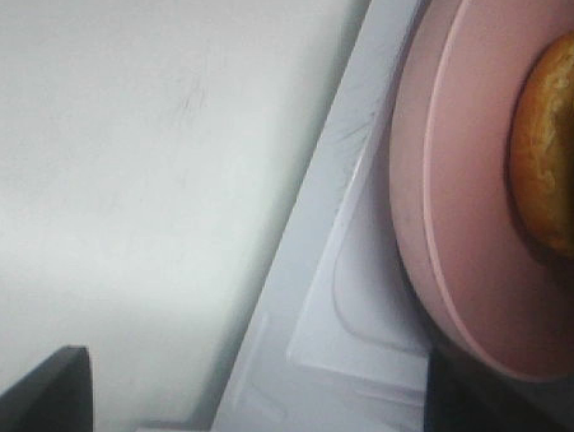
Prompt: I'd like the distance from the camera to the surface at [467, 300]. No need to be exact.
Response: 27 cm

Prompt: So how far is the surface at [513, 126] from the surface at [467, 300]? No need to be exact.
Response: 8 cm

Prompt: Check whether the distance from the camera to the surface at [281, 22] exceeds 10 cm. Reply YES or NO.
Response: YES

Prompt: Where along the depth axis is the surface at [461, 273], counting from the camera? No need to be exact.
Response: 27 cm

